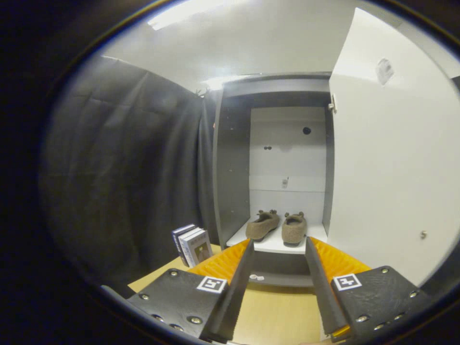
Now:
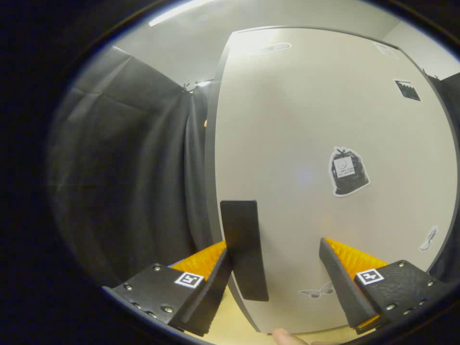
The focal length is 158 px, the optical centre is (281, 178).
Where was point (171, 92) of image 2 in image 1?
[186, 99]
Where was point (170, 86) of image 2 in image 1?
[185, 94]
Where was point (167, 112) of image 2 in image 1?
[184, 116]
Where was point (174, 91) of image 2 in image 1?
[189, 97]
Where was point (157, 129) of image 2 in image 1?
[176, 131]
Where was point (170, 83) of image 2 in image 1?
[184, 92]
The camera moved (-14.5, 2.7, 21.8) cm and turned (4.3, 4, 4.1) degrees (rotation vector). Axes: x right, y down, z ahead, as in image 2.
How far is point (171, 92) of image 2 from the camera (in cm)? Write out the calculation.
In image 1: (186, 99)
Lens distortion: too large to triangulate
Estimated depth: about 53.6 cm
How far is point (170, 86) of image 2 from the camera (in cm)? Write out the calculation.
In image 1: (185, 94)
Lens distortion: too large to triangulate
Estimated depth: about 51.4 cm
